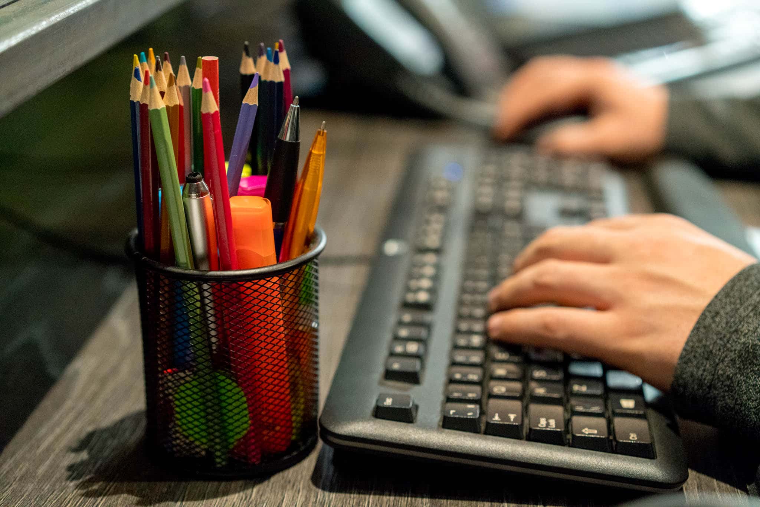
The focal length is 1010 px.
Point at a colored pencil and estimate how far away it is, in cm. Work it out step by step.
Location: (217, 179)
Endpoints: (203, 72), (228, 270)
Apparent size = sqrt((228 - 203)**2 + (270 - 72)**2) = 200 px
Actual size ~ 9.6 cm
Depth = focal length * actual size / apparent size = 1010 * 9.6 / 200 = 48.5 cm
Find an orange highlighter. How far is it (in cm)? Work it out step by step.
Location: (261, 327)
Endpoints: (250, 195), (273, 451)
Apparent size = sqrt((273 - 250)**2 + (451 - 195)**2) = 257 px
Actual size ~ 13.2 cm
Depth = focal length * actual size / apparent size = 1010 * 13.2 / 257 = 51.9 cm
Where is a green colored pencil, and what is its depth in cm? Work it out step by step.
Location: (169, 178)
Endpoints: (150, 76), (185, 267)
Apparent size = sqrt((185 - 150)**2 + (267 - 76)**2) = 194 px
Actual size ~ 9.3 cm
Depth = focal length * actual size / apparent size = 1010 * 9.3 / 194 = 48.4 cm
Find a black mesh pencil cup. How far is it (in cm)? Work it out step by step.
Location: (229, 363)
Endpoints: (229, 272), (229, 475)
Apparent size = 475 - 272 = 203 px
Actual size ~ 10.6 cm
Depth = focal length * actual size / apparent size = 1010 * 10.6 / 203 = 52.7 cm
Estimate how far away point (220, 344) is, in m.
0.516
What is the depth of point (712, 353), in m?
0.560
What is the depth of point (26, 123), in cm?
65.2
